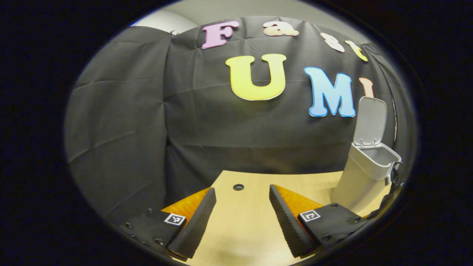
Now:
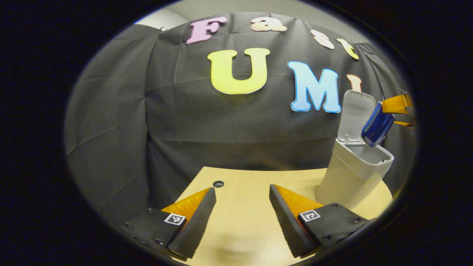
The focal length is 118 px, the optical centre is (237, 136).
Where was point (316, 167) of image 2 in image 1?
[333, 171]
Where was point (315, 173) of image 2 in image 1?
[331, 176]
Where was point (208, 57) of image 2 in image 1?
[226, 62]
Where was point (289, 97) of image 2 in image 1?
[306, 102]
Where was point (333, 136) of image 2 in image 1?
[349, 141]
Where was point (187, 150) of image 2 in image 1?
[207, 154]
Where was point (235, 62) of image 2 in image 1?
[254, 68]
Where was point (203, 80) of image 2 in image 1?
[223, 86]
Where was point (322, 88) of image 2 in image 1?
[337, 93]
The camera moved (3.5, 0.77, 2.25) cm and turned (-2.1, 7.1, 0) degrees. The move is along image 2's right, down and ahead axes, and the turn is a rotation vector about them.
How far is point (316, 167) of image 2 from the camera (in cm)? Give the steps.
In image 1: (333, 171)
Lens distortion: too large to triangulate
Depth ≈ 64.3 cm
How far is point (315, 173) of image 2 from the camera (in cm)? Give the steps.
In image 1: (331, 176)
Lens distortion: too large to triangulate
Depth ≈ 57.5 cm
